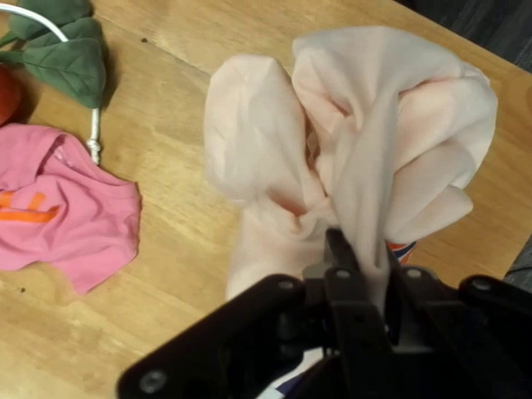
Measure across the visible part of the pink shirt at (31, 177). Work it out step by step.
Physical size: about 14.6 cm
Edge pixels: (24, 265), (36, 125)
Size in pixels = sqrt((36 - 24)^2 + (265 - 125)^2) = 141 px
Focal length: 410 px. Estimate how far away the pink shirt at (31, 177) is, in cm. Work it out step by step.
Distance from the camera = focal length * physical size / size in pixels = 410 * 14.6 / 141 = 42.5 cm
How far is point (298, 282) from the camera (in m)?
0.124
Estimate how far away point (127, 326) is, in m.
0.454
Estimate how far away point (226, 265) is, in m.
0.438
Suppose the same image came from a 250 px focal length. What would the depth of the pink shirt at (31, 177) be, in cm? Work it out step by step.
Distance from the camera = focal length * physical size / size in pixels = 250 * 14.6 / 141 = 25.9 cm
